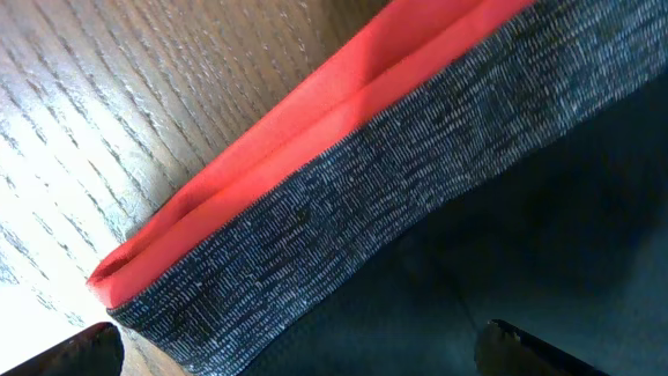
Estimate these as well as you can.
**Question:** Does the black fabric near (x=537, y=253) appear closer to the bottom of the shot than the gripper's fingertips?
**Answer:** no

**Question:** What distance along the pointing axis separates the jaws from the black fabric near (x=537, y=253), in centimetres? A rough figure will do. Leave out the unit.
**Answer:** 5

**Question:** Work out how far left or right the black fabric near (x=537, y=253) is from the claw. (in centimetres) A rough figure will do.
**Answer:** 9 to the right

